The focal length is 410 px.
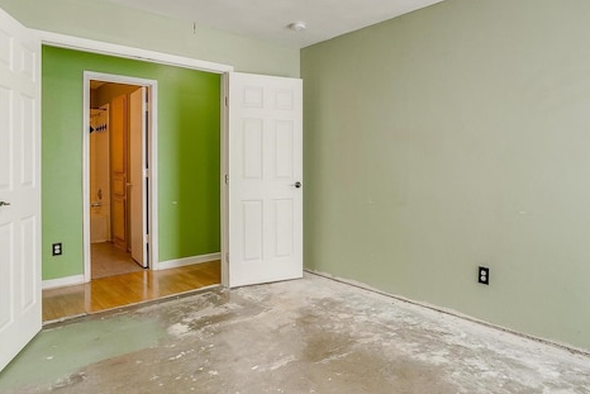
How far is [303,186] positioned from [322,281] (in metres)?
1.00

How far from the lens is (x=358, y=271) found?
3793 millimetres

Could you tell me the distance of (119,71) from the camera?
4220 mm

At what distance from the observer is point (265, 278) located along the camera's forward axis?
3.96 meters

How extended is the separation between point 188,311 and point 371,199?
5.84 feet

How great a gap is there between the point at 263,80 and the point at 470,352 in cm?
280

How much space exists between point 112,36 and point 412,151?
2.50 m

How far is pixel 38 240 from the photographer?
2.87 m

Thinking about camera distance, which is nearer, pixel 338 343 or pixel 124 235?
pixel 338 343

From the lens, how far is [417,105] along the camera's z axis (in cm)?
320

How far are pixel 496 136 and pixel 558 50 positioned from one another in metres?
0.65

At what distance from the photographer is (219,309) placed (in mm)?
3314

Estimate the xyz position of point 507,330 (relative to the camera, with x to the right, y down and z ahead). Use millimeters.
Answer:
(1450, 903, 2753)

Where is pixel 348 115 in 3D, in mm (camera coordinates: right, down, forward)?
(518, -775, 3797)

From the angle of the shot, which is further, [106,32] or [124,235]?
[124,235]

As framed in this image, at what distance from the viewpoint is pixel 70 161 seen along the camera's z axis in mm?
4058

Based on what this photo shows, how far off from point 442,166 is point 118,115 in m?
4.40

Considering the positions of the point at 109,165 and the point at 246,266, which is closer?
the point at 246,266

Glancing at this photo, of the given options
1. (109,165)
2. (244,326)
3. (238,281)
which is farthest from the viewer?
(109,165)

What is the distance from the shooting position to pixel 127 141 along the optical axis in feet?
16.8

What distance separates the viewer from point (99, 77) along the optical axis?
4131 mm

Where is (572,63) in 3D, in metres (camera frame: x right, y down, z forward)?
(1.69, -0.81, 2.31)

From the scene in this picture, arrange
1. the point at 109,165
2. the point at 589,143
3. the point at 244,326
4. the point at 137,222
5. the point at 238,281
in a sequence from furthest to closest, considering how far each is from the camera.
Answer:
the point at 109,165
the point at 137,222
the point at 238,281
the point at 244,326
the point at 589,143
